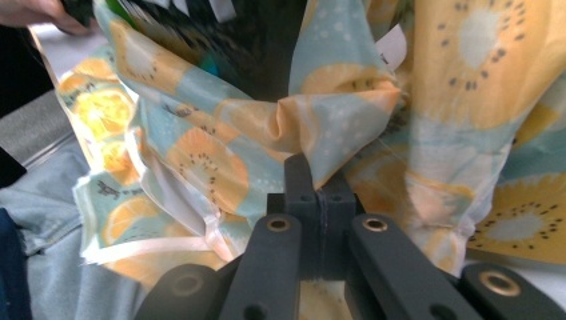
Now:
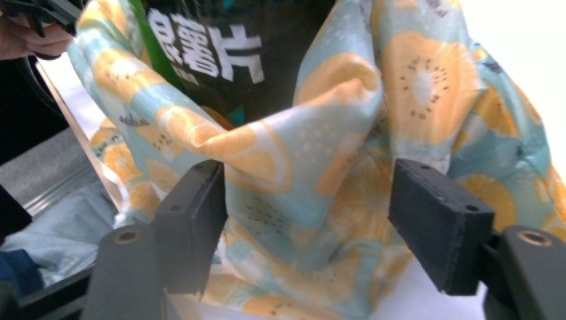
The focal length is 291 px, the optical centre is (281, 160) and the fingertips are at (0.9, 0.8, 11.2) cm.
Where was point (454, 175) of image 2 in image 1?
[522, 173]
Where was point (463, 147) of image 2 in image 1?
[547, 133]
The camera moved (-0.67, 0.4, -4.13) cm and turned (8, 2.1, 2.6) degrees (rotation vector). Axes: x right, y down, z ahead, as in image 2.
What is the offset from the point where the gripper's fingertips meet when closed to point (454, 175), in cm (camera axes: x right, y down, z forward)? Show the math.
Same point in image 1: (522, 173)
Lens distortion: small
Without the rotation = (522, 173) rotated by (-8, -2.1, -2.6) degrees = (509, 203)
Disparity in x = 509 - 454 = 55 px
Pixels from centre = 509 - 281 = 228 px
Depth = (focal length * move right - pixels from centre * move ahead) / disparity = (291 * (-0.67) - 228 * (-4.13)) / 55 = (-194.97 - (-941.64)) / 55 = 746.67 / 55 = 13.6 cm
Right of the camera = (x - centre x) * depth / focal length = (454 - 281) * 13.6 / 291 = 8.1 cm
Down from the camera = (y - centre y) * depth / focal length = (175 - 160) * 13.6 / 291 = 0.7 cm
Offset = (right, down, depth) - fingertips = (8.1, 0.7, 13.6) - (0.9, 0.8, 11.2) = (7.2, -0.1, 2.4) cm
Between the fingers? no
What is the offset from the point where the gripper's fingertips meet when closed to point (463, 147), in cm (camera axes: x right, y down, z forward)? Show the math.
Same point in image 1: (547, 133)
Lens distortion: small
Without the rotation = (547, 133) rotated by (-8, -2.1, -2.6) degrees = (526, 163)
Disparity in x = 526 - 463 = 63 px
Pixels from centre = 526 - 281 = 245 px
Depth = (focal length * move right - pixels from centre * move ahead) / disparity = (291 * (-0.67) - 245 * (-4.13)) / 63 = (-194.97 - (-1011.85)) / 63 = 816.88 / 63 = 13.0 cm
Right of the camera = (x - centre x) * depth / focal length = (463 - 281) * 13.0 / 291 = 8.1 cm
Down from the camera = (y - centre y) * depth / focal length = (147 - 160) * 13.0 / 291 = -0.6 cm
Offset = (right, down, depth) - fingertips = (8.1, -0.6, 13.0) - (0.9, 0.8, 11.2) = (7.2, -1.4, 1.8) cm
Between the fingers? no
